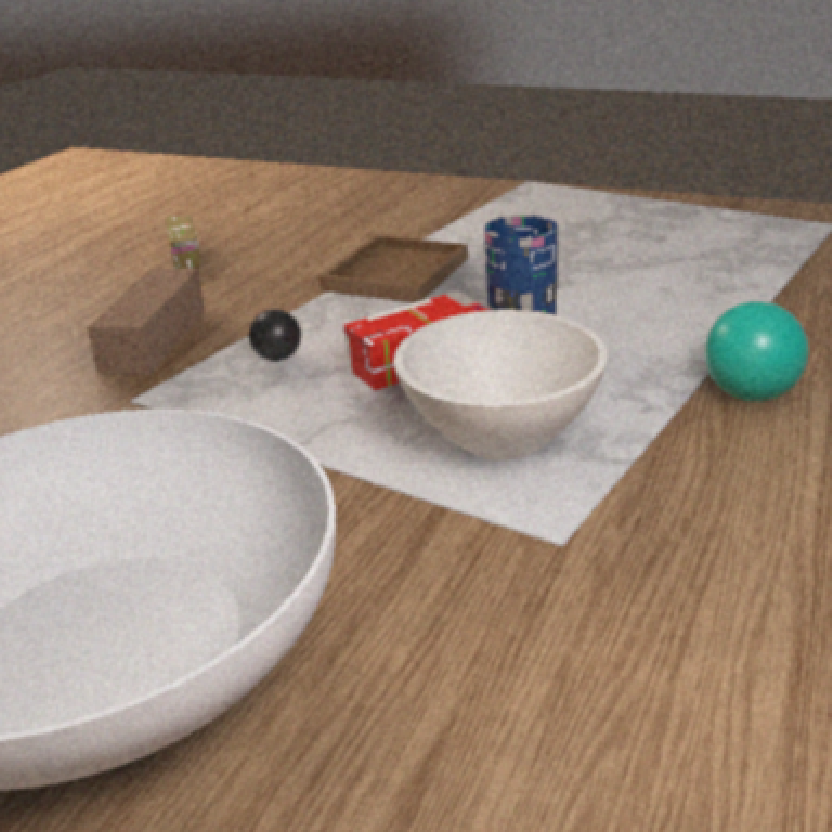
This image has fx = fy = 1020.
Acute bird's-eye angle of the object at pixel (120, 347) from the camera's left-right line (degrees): 80°
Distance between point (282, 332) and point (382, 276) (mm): 171 millimetres
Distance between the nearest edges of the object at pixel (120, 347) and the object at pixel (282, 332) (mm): 70 millimetres
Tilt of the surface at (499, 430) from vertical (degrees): 28°
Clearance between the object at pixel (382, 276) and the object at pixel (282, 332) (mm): 104 millimetres
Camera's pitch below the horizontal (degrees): 30°
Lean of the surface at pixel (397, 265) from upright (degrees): 90°
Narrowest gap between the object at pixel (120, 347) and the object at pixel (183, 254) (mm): 92 millimetres
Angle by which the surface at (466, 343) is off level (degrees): 66°
